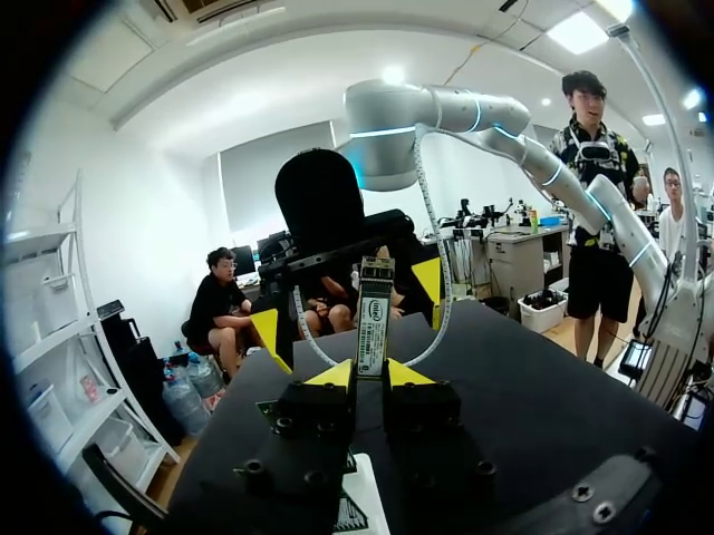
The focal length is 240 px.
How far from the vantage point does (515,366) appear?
0.325 metres

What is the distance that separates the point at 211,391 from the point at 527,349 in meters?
1.784

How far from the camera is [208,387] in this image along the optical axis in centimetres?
120.4

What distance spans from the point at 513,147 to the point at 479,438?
0.612 m

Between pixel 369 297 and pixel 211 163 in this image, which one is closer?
pixel 369 297

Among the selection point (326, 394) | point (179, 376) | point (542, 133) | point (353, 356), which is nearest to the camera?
point (326, 394)

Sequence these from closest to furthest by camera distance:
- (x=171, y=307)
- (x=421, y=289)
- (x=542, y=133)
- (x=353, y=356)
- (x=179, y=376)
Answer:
(x=421, y=289), (x=353, y=356), (x=179, y=376), (x=171, y=307), (x=542, y=133)

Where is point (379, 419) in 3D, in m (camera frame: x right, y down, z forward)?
(0.017, 0.218, 0.299)

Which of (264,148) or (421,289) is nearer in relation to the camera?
(421,289)

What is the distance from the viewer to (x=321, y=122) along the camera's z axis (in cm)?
253.0

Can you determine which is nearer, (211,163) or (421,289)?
(421,289)

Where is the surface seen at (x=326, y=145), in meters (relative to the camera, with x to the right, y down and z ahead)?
(-0.524, -1.586, 2.592)

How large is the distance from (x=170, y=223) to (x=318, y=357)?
253.4cm

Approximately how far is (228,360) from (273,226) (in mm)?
1793

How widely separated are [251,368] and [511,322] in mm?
643

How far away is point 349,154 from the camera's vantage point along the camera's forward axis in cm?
31.2

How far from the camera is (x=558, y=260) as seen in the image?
1.756 metres

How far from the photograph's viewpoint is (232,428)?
0.960 feet

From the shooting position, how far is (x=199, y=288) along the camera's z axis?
141.8cm

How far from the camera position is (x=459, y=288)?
2101mm

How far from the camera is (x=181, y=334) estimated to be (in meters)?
1.739

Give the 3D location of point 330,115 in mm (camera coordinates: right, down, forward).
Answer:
(-471, -1970, 2439)

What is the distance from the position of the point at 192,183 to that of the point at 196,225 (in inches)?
22.99
